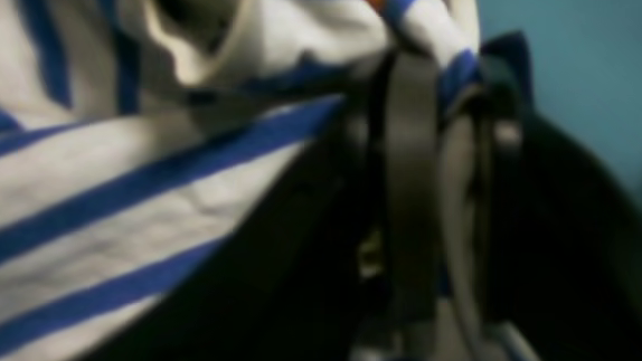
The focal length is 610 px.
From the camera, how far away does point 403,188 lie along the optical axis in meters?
0.090

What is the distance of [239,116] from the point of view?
0.385 ft

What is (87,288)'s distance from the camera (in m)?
0.126

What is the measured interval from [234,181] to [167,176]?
12mm

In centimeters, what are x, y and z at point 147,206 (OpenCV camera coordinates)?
(-3.0, 0.4, 12.1)

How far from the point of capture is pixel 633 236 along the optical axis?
0.215 feet

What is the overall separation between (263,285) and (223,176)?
51mm

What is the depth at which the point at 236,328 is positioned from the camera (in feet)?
0.212

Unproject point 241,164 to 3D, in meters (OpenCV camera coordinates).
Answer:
(-0.014, -0.003, 0.117)

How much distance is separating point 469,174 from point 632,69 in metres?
0.098

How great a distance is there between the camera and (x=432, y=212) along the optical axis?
92 mm

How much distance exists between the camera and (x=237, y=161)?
0.117 metres

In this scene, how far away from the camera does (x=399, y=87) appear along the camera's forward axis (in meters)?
0.094

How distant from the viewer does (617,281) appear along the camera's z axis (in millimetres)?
60

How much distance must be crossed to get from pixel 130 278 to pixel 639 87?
13.7 centimetres

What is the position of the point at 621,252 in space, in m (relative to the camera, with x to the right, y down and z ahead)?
(0.033, 0.008, 0.064)
